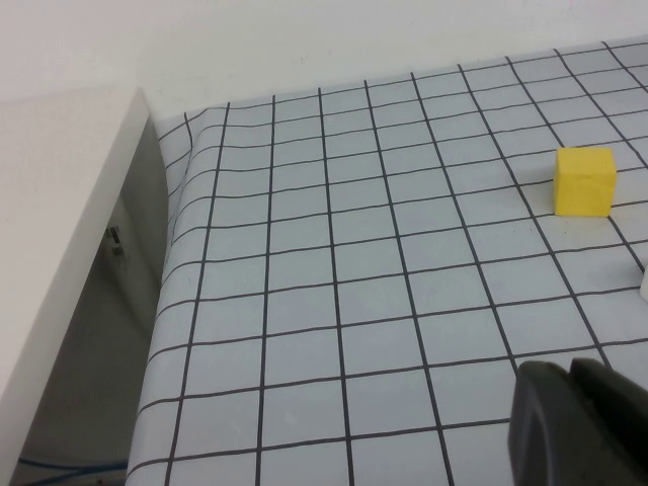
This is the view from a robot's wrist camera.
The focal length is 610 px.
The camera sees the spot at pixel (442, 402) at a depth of fifteen inches.
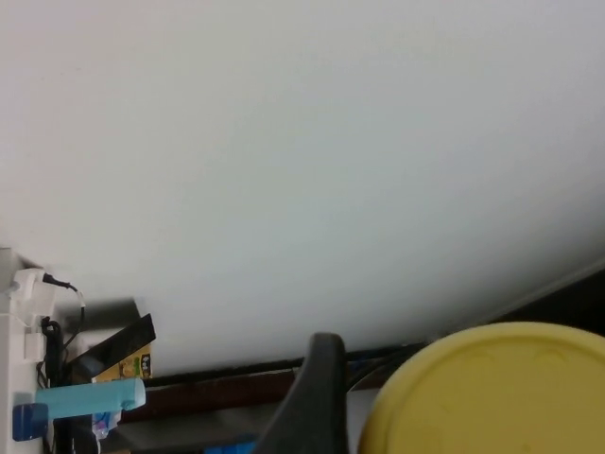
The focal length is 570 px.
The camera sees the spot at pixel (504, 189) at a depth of fifty-two inches.
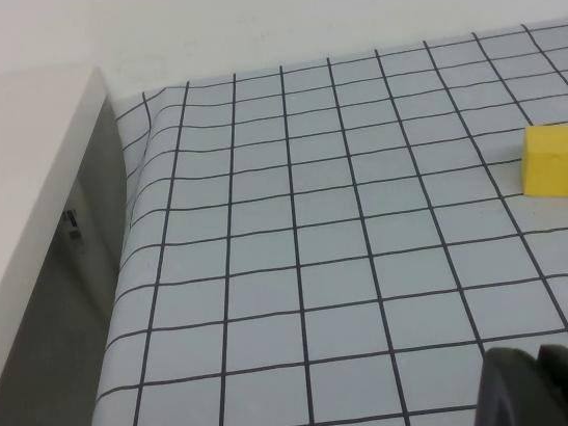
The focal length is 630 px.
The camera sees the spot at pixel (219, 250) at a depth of nineteen inches.
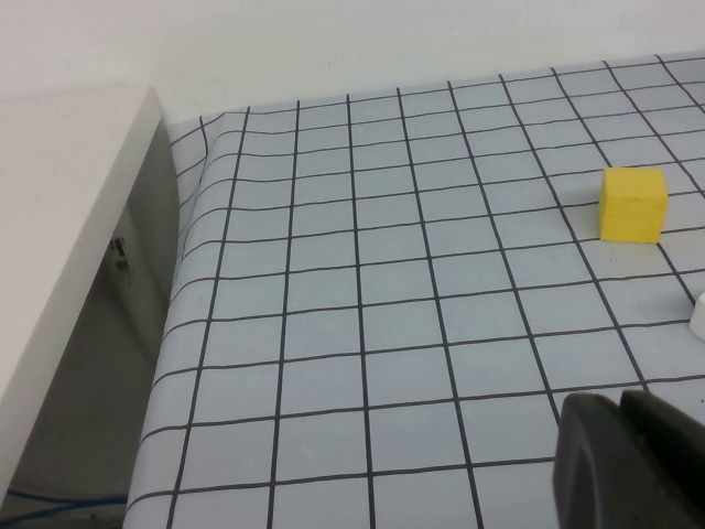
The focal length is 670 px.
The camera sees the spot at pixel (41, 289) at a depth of eighteen inches.
